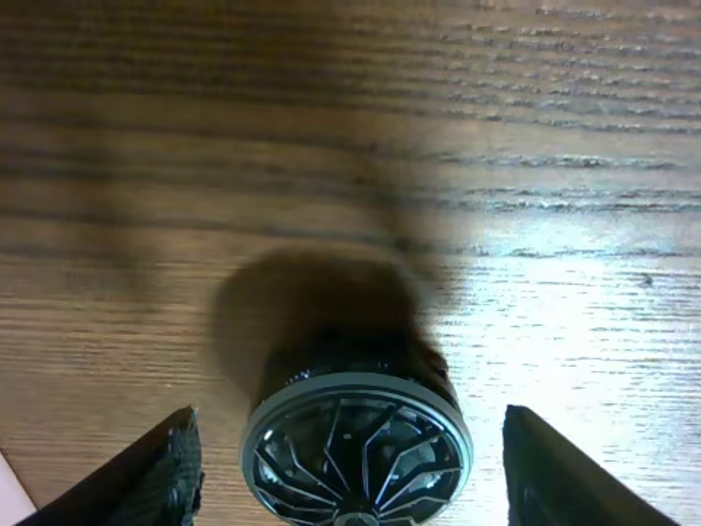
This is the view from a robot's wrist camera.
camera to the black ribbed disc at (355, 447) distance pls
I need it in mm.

About 101 mm.

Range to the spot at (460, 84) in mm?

About 89 mm.

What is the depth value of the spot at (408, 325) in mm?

About 115 mm.

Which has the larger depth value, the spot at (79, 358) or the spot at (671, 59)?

The spot at (79, 358).

